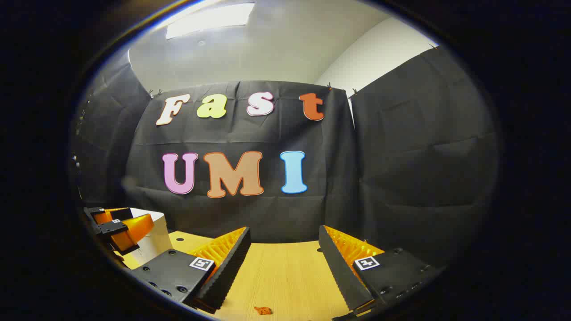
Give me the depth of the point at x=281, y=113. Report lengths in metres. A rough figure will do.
0.99 metres
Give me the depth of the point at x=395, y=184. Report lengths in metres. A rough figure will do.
0.65 metres
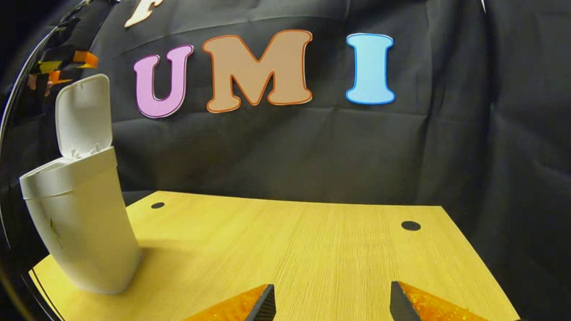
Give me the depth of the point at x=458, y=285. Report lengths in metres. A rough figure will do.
0.30 metres
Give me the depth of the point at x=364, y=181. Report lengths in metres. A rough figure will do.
0.78 metres
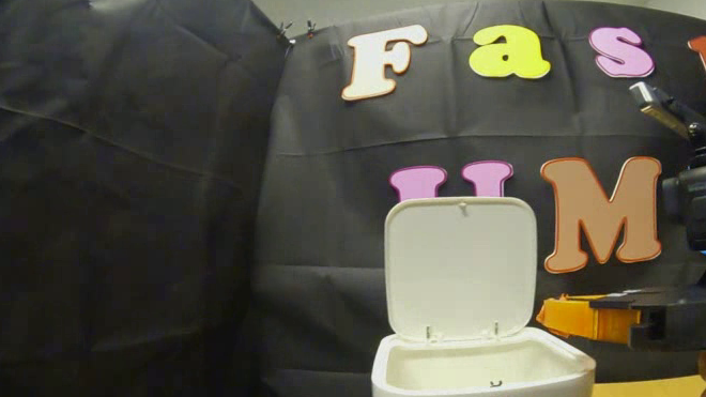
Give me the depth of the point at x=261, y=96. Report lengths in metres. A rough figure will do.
0.97 metres
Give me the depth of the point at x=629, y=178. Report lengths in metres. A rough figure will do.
0.60 metres
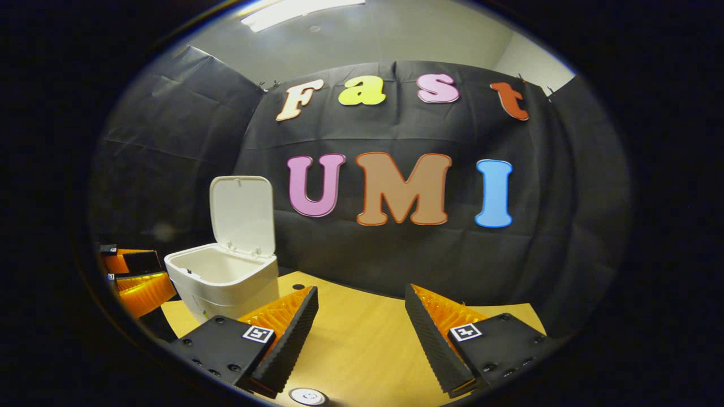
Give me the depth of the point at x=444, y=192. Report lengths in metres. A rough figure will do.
0.63 metres
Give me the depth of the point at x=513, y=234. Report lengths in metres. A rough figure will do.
0.52 metres
